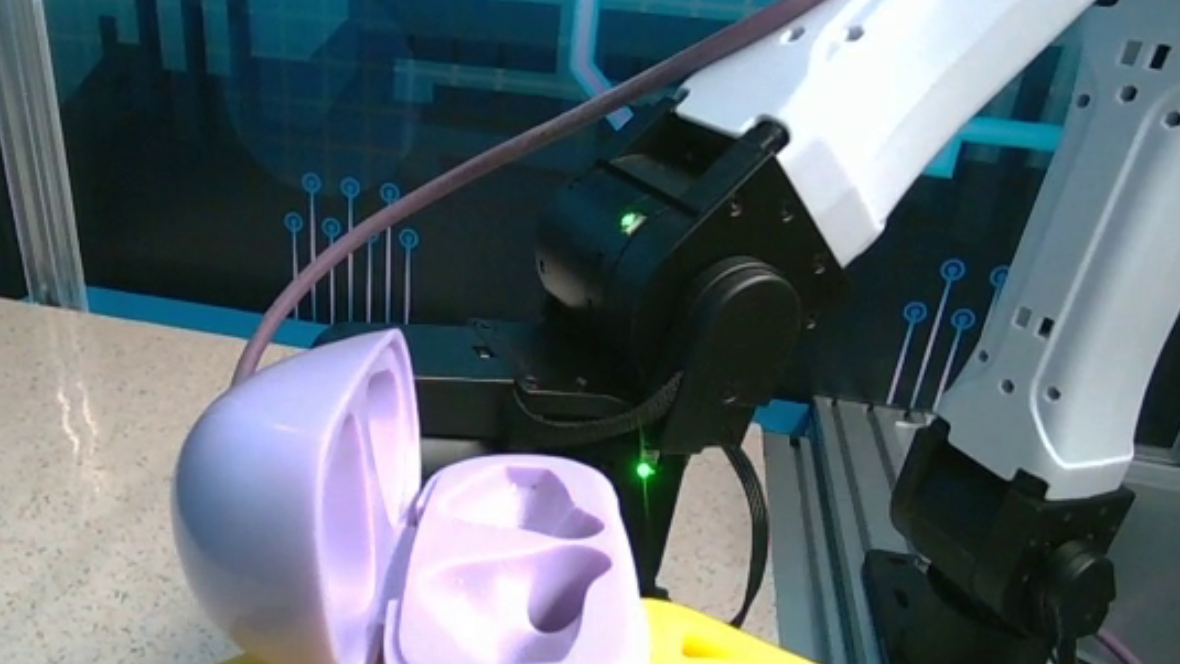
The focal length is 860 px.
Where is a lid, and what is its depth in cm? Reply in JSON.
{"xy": [298, 464], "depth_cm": 6.3}
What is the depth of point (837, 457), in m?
0.647
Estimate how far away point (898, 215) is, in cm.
66.1
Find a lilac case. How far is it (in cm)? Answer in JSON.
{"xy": [490, 579], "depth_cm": 7.2}
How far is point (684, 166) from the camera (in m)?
0.253
